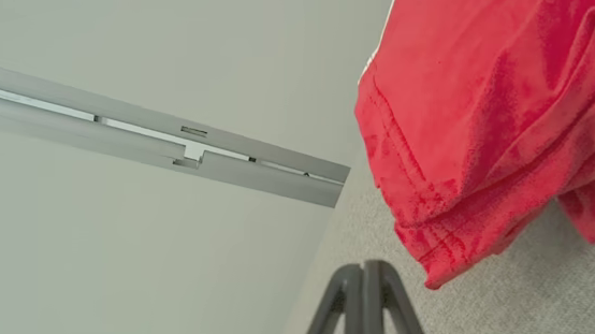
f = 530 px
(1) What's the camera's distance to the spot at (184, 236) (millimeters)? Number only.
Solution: 828
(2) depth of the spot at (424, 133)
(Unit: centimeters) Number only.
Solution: 20
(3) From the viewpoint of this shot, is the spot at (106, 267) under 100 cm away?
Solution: yes
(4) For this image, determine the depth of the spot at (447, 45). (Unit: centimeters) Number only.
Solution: 20
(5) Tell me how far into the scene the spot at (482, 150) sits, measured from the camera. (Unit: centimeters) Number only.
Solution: 16
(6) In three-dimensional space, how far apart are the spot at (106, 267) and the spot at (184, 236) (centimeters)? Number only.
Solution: 13
